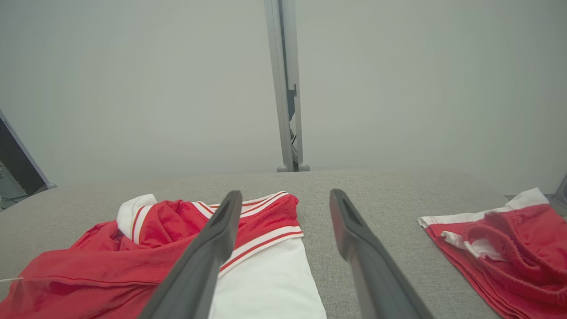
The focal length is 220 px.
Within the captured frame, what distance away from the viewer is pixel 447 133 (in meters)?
0.67

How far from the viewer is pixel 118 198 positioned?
1.460ft

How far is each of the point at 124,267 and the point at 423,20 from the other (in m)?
0.77

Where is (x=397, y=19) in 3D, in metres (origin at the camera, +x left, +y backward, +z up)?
(-0.293, -0.549, 0.363)

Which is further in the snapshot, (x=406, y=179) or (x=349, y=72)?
(x=349, y=72)

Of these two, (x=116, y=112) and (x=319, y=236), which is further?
(x=116, y=112)

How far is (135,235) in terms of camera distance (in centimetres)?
25.5

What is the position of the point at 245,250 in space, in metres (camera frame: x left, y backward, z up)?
(0.044, -0.261, -0.107)

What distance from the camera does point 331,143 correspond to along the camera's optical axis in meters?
0.73

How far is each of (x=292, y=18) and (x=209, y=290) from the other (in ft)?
2.18

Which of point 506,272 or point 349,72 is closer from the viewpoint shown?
point 506,272

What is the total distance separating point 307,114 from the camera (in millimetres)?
694

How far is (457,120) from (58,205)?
1.04 meters

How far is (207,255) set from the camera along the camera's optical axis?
0.239ft

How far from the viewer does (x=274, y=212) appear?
298mm

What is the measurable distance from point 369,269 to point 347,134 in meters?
0.68

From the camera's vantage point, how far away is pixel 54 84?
661mm

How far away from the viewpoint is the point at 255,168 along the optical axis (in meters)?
0.79

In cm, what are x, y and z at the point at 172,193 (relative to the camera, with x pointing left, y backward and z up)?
(21.9, -43.4, -6.5)

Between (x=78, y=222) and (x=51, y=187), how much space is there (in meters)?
0.72

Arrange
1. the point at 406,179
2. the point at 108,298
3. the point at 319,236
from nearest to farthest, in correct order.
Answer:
1. the point at 108,298
2. the point at 319,236
3. the point at 406,179

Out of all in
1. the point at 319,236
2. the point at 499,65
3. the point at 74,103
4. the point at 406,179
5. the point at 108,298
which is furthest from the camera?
the point at 74,103

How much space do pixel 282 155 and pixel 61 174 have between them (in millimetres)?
861
